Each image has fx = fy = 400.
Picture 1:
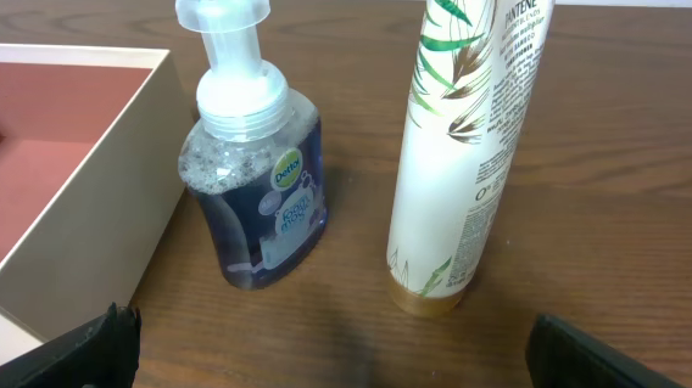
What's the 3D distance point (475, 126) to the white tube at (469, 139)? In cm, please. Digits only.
0.5
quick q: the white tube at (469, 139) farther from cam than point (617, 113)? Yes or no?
no
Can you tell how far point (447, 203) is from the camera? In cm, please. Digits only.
16.3
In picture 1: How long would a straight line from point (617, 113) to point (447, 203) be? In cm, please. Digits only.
30.6
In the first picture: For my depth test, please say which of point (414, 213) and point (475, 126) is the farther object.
point (414, 213)
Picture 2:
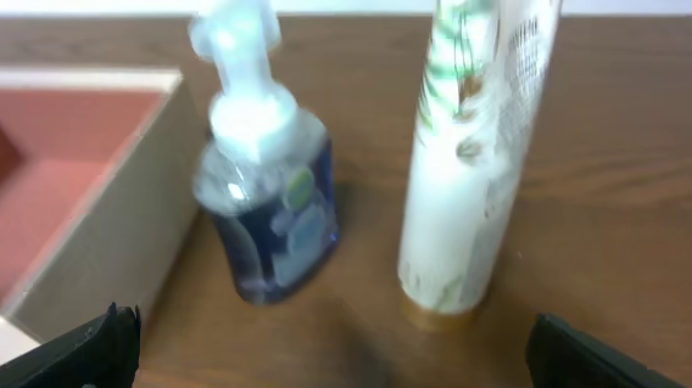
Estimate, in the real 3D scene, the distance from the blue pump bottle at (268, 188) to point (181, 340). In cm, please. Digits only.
12.1
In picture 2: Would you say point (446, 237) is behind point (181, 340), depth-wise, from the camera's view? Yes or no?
no
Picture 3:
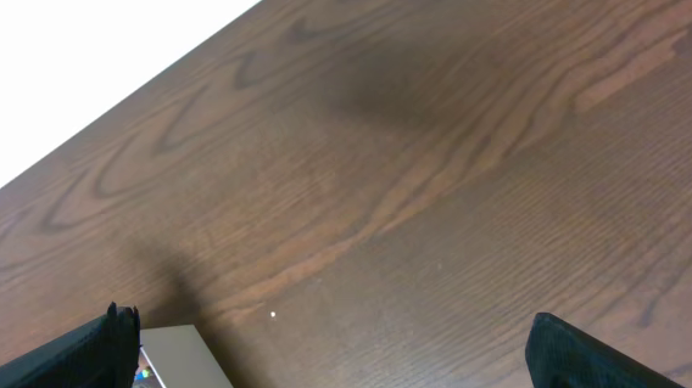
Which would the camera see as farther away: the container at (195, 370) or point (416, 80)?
point (416, 80)
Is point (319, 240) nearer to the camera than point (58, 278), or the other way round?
point (319, 240)
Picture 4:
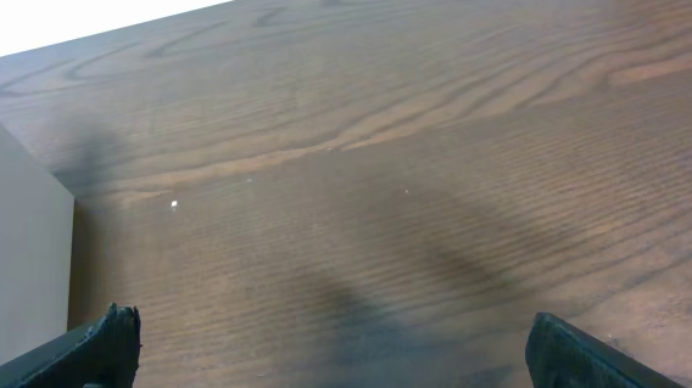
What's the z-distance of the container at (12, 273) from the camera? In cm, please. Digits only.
21.3
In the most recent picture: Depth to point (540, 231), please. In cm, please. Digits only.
24.8
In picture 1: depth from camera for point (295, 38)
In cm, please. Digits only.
47.7
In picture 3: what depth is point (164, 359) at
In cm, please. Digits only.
34.3
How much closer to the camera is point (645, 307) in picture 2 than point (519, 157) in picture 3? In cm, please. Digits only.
14.8
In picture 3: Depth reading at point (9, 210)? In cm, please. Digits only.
54.7
